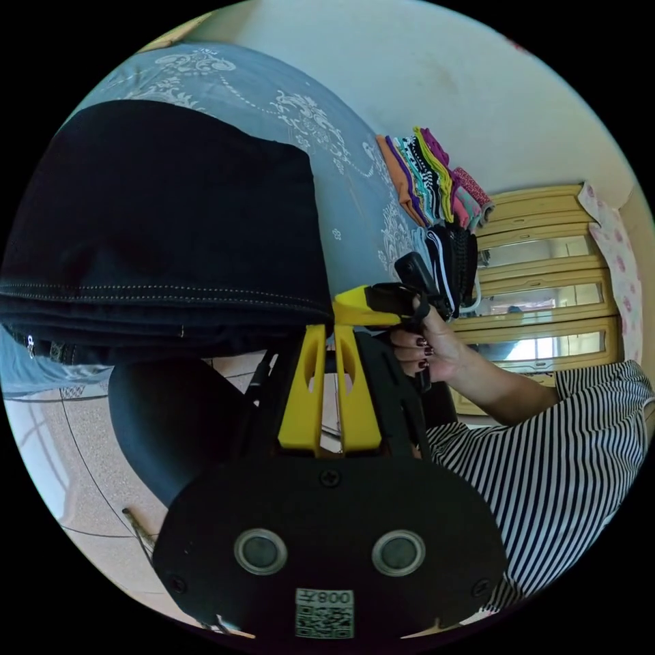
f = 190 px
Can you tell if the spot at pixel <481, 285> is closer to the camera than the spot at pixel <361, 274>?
no
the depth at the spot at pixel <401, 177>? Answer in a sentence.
Relative to the camera, the spot at pixel <401, 177> sits at a depth of 90.5cm.
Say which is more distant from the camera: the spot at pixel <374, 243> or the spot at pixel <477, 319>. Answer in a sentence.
Of the spot at pixel <374, 243> and the spot at pixel <477, 319>, the camera is farther from the spot at pixel <477, 319>.
